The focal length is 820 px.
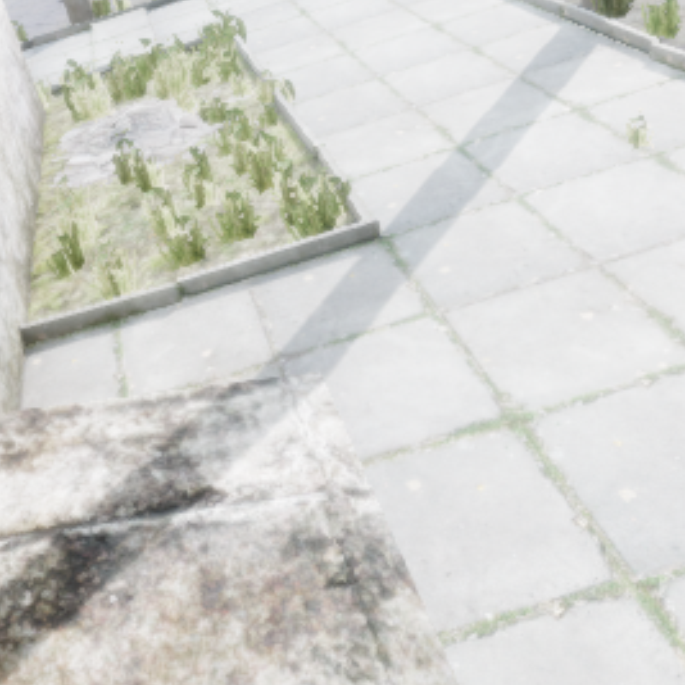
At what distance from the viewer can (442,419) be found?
4564 mm

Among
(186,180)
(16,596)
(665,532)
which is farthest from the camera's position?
(186,180)

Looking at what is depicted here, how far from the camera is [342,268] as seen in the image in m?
5.82

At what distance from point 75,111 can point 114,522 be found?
667cm

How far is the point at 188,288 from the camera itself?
19.1 feet

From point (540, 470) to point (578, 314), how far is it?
1206 mm

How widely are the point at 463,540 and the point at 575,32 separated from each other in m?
6.18

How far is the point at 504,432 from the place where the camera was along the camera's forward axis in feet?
14.5

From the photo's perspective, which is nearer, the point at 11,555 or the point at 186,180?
the point at 11,555

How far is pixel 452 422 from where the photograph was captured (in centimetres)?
454

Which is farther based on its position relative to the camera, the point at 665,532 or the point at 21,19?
the point at 21,19

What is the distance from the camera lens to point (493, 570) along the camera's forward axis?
3.84 meters

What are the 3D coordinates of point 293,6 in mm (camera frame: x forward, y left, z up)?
(11229, 699, 4786)

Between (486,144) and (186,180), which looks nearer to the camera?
(486,144)

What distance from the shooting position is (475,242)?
19.0 feet

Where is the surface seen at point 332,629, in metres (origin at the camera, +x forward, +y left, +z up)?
(3.61, 0.08, -1.15)

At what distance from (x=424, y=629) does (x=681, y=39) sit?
6244 millimetres

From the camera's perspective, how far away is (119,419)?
14.9 feet

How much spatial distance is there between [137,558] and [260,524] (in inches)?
23.5

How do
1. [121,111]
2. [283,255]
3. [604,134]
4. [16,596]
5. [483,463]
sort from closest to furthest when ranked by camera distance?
1. [16,596]
2. [483,463]
3. [283,255]
4. [604,134]
5. [121,111]

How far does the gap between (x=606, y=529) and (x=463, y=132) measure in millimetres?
4107

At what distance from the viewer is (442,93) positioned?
7.84 metres

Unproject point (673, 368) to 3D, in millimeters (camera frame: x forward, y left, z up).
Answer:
(4616, -1607, -85)
